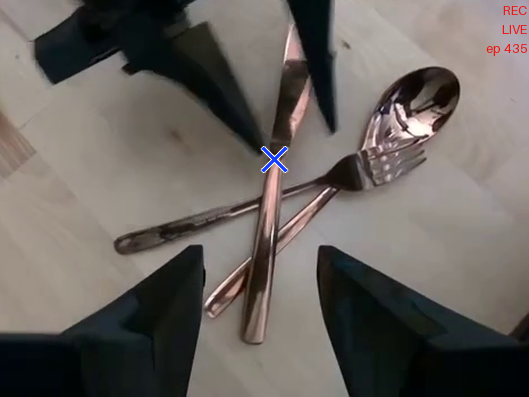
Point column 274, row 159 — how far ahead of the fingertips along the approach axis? 130 mm
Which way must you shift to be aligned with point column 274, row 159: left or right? Right
